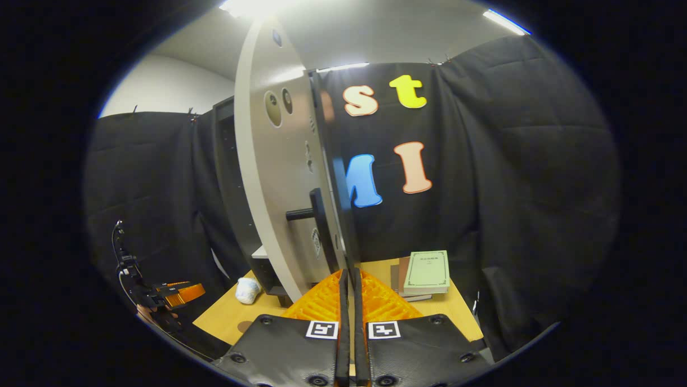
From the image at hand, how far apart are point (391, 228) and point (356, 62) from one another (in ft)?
4.347

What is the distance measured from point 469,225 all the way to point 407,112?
2.817 feet

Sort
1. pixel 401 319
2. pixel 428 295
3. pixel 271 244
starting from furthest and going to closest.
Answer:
pixel 428 295 → pixel 271 244 → pixel 401 319

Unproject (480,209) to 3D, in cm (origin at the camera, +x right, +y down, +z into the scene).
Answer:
(76.0, 10.0, 78.7)

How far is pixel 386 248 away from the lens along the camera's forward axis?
1.030 m

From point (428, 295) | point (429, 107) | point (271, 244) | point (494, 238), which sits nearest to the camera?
point (271, 244)

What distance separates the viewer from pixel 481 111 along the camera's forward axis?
0.658m

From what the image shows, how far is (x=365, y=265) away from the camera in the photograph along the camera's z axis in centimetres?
90.9

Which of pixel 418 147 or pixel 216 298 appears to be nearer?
pixel 216 298

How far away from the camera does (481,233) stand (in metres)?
0.788

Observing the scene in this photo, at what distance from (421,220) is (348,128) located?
0.737 metres

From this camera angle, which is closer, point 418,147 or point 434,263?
point 434,263

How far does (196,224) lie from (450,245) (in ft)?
4.914

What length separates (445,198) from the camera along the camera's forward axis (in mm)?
958

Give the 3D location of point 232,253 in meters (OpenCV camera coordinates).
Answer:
(-0.598, 0.356, 0.781)

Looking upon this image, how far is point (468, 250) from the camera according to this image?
90.1cm

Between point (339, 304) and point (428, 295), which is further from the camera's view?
point (428, 295)

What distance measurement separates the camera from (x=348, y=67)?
2.975ft

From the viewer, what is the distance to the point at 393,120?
93.6 cm

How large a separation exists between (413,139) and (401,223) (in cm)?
56.2

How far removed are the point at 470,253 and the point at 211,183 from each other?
62.54 inches

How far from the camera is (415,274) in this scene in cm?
62.7

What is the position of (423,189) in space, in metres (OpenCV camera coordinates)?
(0.461, -0.027, 0.970)
